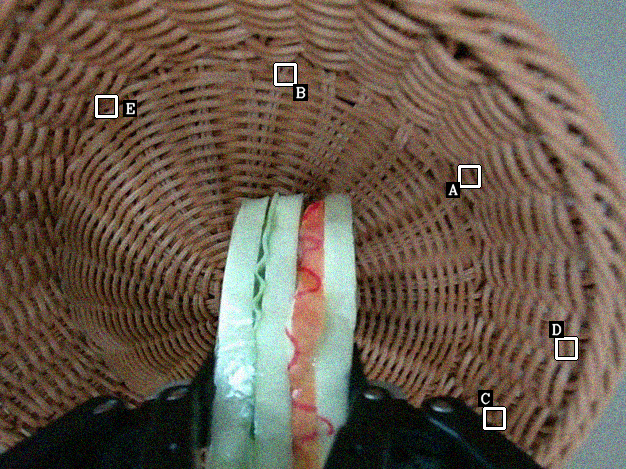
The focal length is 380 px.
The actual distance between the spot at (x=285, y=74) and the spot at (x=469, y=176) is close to 3.4 in.
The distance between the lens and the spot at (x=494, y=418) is 6.9 in.
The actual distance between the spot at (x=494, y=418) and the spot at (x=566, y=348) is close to 2.1 in.
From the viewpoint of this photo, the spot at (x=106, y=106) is 6.5 in away.
